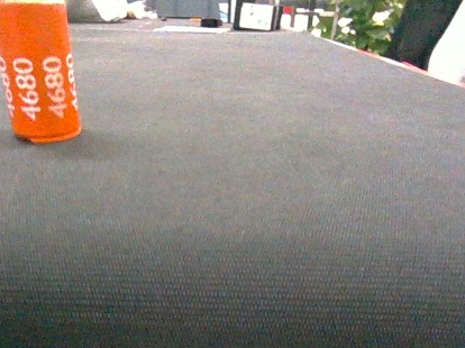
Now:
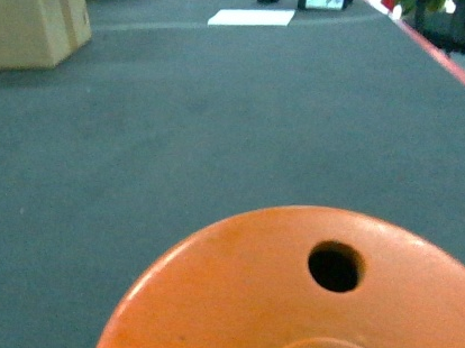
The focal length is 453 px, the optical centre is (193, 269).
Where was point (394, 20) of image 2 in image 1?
[308, 32]
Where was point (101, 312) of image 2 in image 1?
hidden
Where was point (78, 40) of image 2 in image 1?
hidden
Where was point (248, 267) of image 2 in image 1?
out of view
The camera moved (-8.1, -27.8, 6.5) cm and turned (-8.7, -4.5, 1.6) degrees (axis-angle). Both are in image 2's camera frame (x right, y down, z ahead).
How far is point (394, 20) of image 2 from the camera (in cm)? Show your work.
In image 1: (308, 32)
Lens distortion: small
Corrected for the turn = (308, 32) rotated by (8.7, 4.5, -1.6) degrees = (352, -76)
Disparity in y = -76 - 20 = -96 px
Pixels from centre = -76 - 269 = -345 px
Depth = (focal length × move down - pixels from centre × move ahead) / disparity = (453 × (-27.8) - (-345) × 6.5) / (-96) = (-12593.4 - (-2242.5)) / (-96) = -10350.9 / (-96) = 107.8 cm
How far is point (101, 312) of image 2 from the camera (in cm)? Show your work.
In image 1: hidden, so can't triangulate
Depth by eye ≈ 36.9 cm
